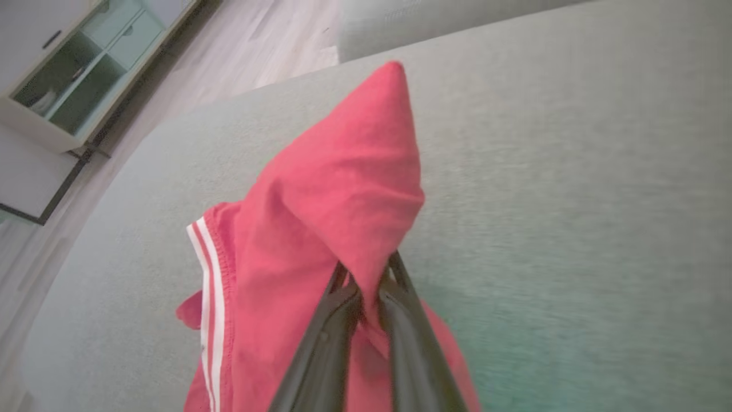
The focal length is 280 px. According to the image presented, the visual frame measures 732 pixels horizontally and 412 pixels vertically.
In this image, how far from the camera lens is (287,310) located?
11.5cm

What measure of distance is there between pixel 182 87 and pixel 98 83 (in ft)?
1.63

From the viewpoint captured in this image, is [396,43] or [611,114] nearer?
[611,114]

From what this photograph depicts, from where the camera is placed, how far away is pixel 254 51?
1451 mm

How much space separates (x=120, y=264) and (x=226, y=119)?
0.23 m

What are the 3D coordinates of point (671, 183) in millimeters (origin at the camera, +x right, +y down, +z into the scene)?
(160, -23, 140)

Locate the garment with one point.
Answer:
(337, 188)

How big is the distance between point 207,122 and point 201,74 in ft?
5.31

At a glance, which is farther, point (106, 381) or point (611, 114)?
point (106, 381)

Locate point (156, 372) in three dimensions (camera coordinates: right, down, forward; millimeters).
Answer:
(-179, 124, 234)

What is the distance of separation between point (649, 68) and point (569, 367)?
0.20 m

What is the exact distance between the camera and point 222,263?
0.616 ft

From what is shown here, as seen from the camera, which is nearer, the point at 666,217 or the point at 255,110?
the point at 666,217

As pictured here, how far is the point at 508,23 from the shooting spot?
25.8 cm

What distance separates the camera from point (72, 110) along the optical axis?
4.931ft

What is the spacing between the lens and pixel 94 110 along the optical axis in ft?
5.22

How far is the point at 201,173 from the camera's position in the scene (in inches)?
13.23

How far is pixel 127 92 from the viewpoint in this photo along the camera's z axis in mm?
1740
